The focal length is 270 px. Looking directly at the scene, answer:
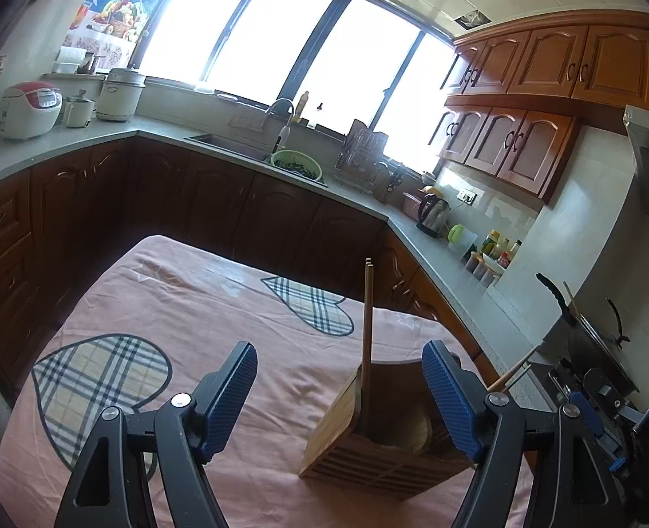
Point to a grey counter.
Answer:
(469, 289)

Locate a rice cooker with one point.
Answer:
(27, 111)

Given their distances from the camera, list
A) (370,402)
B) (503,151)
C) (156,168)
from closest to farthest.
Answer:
(370,402), (503,151), (156,168)

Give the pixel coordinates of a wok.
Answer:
(591, 352)

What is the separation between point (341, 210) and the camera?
1376 mm

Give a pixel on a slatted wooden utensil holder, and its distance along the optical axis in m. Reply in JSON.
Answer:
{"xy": [380, 449], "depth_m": 0.186}

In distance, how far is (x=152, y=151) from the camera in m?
1.101

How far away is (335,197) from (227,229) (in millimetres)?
587

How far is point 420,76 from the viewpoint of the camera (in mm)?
1673

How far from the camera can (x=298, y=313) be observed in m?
0.490

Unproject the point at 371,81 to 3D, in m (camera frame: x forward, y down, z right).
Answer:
(1.689, -1.365, 0.330)

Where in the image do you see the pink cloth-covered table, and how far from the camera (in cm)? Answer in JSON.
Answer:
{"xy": [194, 306], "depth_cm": 38.8}

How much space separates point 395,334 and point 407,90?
1.962 metres

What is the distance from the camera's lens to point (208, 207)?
50.87 inches

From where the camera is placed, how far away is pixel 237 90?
1.632 metres

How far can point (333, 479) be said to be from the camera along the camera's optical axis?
0.732ft

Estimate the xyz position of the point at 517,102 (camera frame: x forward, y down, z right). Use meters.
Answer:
(0.915, -0.808, 0.928)

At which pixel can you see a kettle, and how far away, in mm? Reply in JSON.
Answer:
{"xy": [433, 215], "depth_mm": 1491}

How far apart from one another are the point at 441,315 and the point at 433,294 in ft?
0.331

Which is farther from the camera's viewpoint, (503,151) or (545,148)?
(503,151)

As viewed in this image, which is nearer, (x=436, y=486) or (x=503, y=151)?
(x=436, y=486)

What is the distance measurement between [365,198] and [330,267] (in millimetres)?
466

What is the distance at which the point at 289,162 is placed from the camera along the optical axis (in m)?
1.534
